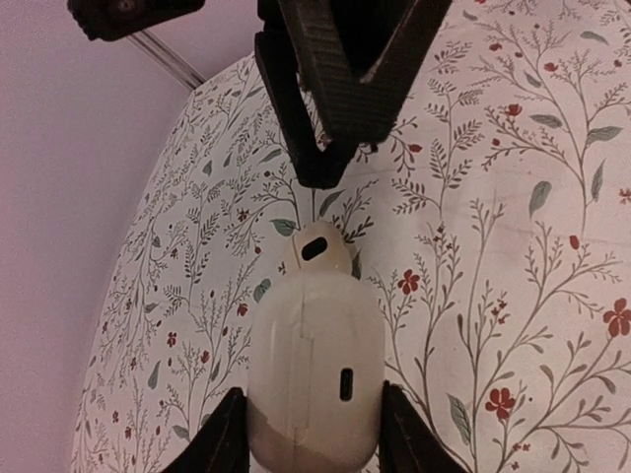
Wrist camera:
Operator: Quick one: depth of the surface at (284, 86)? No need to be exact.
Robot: roughly 13 centimetres
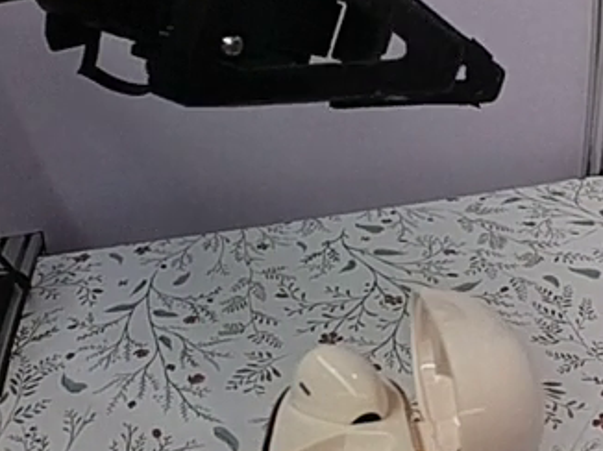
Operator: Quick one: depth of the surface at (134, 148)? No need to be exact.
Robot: roughly 67 centimetres
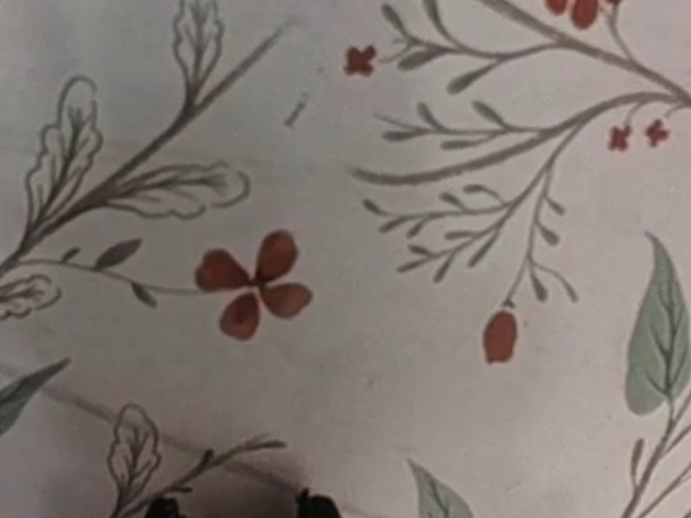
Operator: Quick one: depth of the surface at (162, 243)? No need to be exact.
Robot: roughly 8 centimetres
